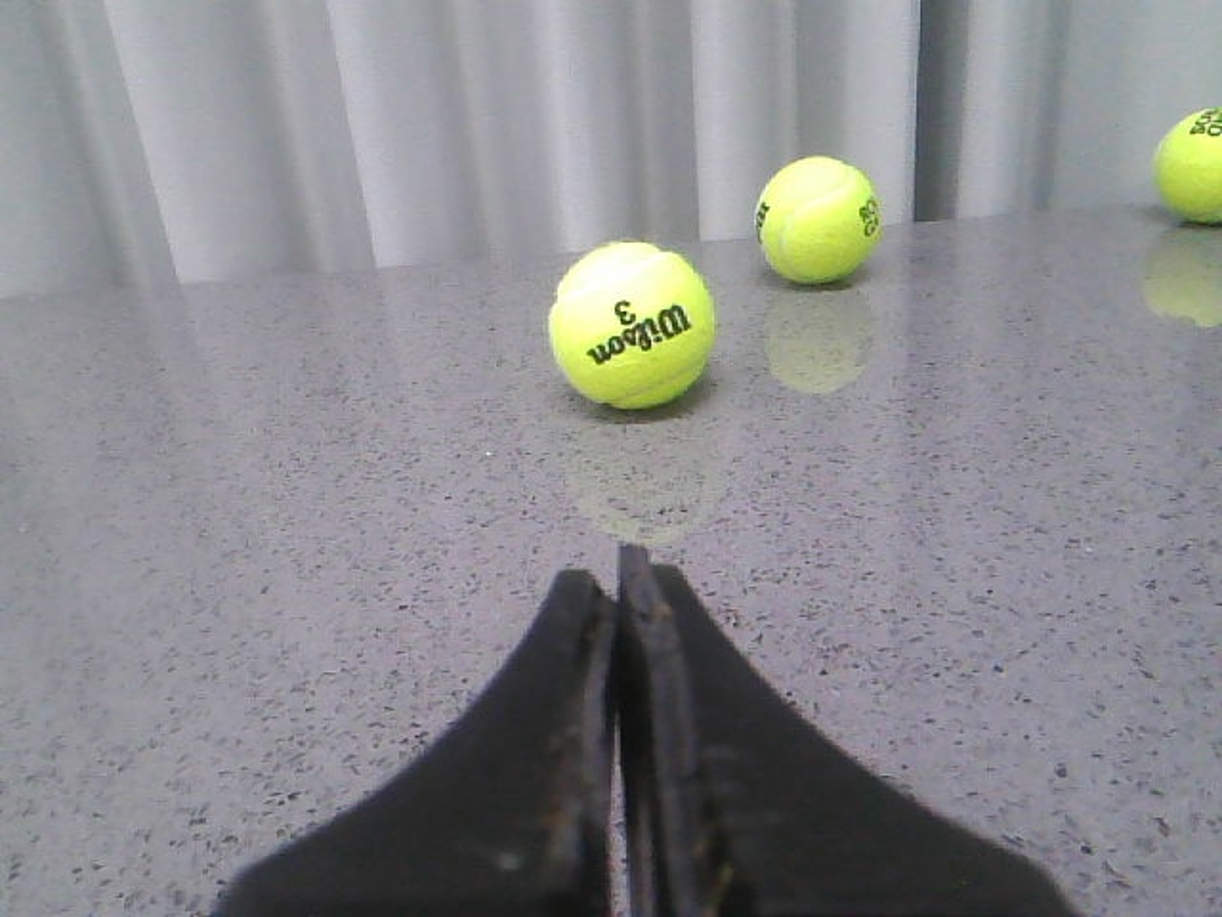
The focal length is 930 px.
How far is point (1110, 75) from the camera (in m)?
0.631
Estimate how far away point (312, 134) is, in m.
0.652
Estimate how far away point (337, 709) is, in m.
0.239
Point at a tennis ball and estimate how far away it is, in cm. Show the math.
Location: (816, 211)
Edge pixels: (755, 219), (879, 219)
Size in pixels = 879 - 755 = 124 px
Physical size ≈ 6.6 cm
Depth = focal length · physical size / size in pixels = 930 · 6.6 / 124 = 49.5 cm
